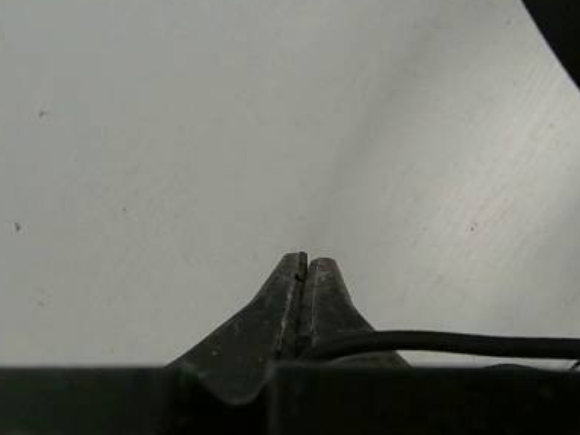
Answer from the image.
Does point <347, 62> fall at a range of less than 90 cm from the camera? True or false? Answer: True
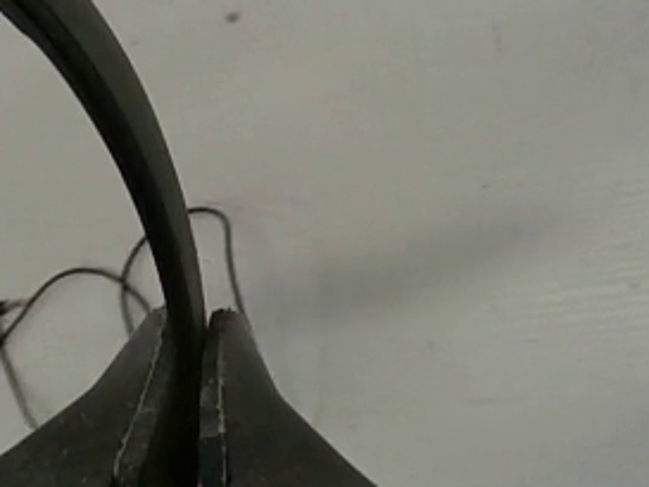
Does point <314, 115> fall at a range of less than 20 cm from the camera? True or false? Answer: False
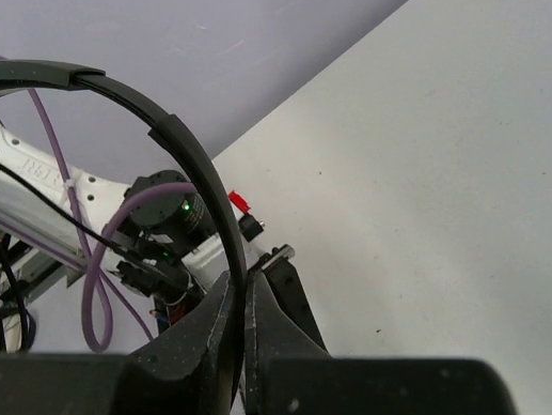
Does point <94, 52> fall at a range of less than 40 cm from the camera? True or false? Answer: False
